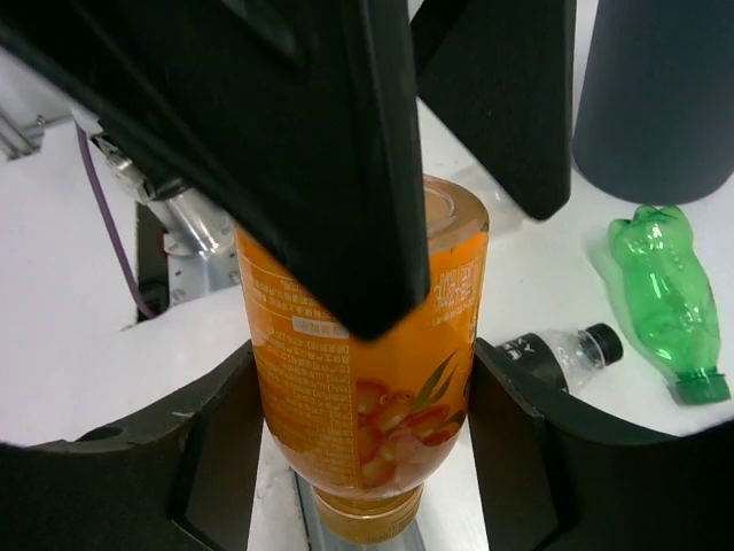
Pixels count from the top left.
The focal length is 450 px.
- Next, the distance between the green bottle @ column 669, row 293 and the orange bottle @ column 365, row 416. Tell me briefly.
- I'd say 0.335 m.
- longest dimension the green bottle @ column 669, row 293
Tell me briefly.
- About 0.161 m, I think.
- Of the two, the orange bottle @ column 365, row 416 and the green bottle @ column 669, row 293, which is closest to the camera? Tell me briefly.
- Should be the orange bottle.
